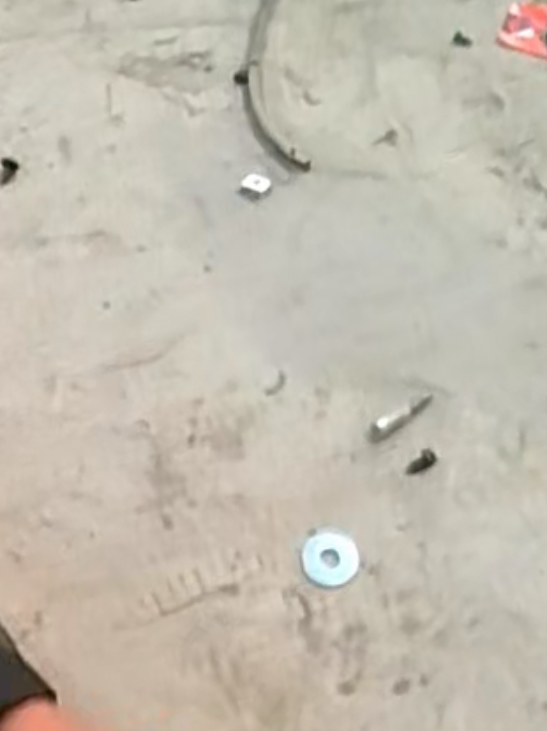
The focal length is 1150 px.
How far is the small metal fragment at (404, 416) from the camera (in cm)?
62.9
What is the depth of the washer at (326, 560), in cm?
58.0
